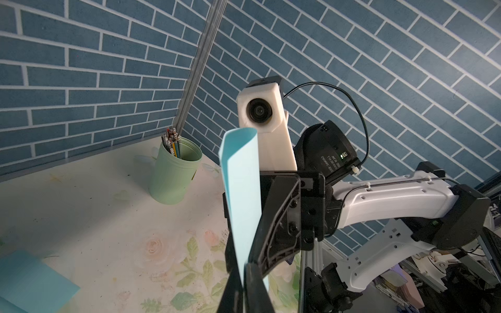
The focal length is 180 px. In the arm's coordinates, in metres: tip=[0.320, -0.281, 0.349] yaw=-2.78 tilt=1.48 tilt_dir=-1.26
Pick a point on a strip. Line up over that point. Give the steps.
Strip: pixel (241, 190)
Where the gripper would land: below the image
Error right in the image ≈ -0.022 m
Error up in the image ≈ 0.008 m
Image right, in the arm's axes = (cos(yaw), sin(yaw)) = (cos(-2.78), sin(-2.78)) = (-0.935, -0.354)
Image up, in the arm's axes = (-sin(yaw), cos(yaw)) = (0.354, -0.935)
Move = error right × image right + error up × image up = -0.022 × (-0.935, -0.354) + 0.008 × (0.354, -0.935) = (0.023, 0.000) m
Goal = tip + move = (0.320, -0.281) + (0.023, 0.000) = (0.343, -0.281) m
Distance to move = √(0.023² + 0.000²) = 0.023 m
Lined up before moving (within 0.02 m)? 0.023 ≥ 0.02, so no
